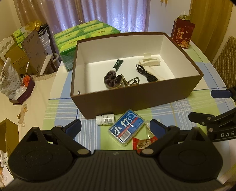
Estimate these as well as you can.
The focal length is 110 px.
1. Straight-line distance, the dark scrunchie @ (110, 79) to the blue case @ (126, 127)?
15.4cm
2. Does the green tube @ (118, 64) or the brown box @ (137, 100) sit farther from the camera?
The green tube is deeper.
3. The red snack packet @ (144, 143): less than 36cm from camera? True or false?
true
4. What's the depth of the blue case @ (126, 127) in this frame?
Maybe 25.1cm.
5. What's the depth of the small white bottle @ (105, 120) in this frame?
27.0cm.
6. Estimate, in the real 3D scene, the distance from the small white bottle @ (105, 120) to the spot at (166, 17).
I'd say 104.7cm.
